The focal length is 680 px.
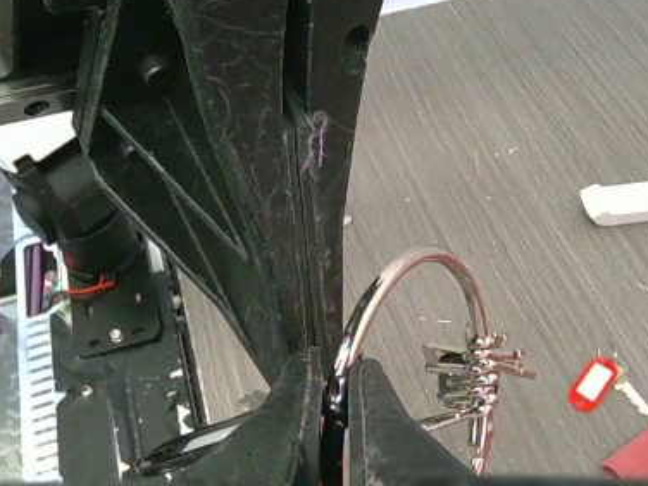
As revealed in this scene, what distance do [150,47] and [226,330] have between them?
1.404ft

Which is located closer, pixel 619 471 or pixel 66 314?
pixel 619 471

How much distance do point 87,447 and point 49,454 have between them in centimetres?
2.9

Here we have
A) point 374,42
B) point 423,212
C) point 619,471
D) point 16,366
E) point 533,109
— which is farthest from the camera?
point 374,42

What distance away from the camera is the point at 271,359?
160mm

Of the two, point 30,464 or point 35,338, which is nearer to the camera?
point 30,464

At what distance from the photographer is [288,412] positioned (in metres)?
0.103

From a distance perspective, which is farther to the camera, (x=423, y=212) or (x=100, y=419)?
(x=423, y=212)

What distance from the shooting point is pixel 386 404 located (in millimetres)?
107

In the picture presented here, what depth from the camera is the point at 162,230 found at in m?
0.170

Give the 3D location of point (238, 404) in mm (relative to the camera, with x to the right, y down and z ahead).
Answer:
(-65, 123, 511)

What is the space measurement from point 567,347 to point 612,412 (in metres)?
0.060

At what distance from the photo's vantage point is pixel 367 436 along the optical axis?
9.3 centimetres

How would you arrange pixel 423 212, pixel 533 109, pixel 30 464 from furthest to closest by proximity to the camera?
pixel 533 109 → pixel 423 212 → pixel 30 464

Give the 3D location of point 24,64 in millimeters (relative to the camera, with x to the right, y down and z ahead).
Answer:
(-67, -40, 155)

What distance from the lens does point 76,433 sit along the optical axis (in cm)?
50.4

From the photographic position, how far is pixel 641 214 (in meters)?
0.572

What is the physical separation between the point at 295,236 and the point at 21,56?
0.072 m

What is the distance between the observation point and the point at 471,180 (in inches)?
24.75

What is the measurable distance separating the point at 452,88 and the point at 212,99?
2.028 feet

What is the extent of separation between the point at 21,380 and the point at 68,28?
0.451m

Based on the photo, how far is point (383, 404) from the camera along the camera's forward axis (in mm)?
107

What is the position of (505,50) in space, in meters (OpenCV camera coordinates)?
(0.197, -0.206, 0.737)
